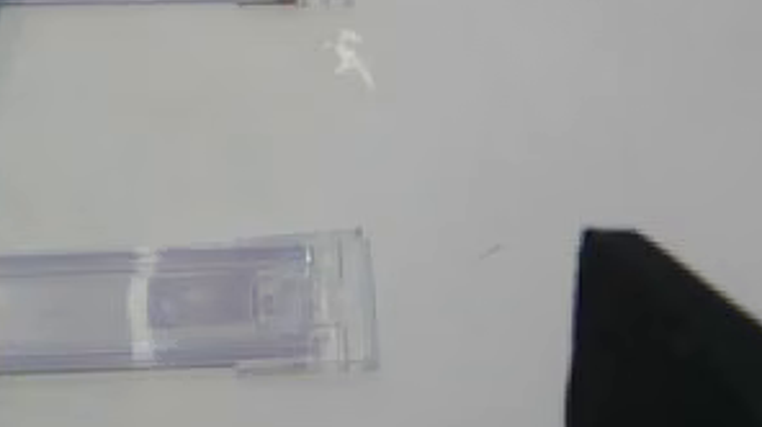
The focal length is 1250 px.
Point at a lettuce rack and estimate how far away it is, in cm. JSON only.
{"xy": [168, 304], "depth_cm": 34.8}
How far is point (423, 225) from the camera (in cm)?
36.3
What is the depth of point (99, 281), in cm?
35.3
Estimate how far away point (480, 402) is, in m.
0.331
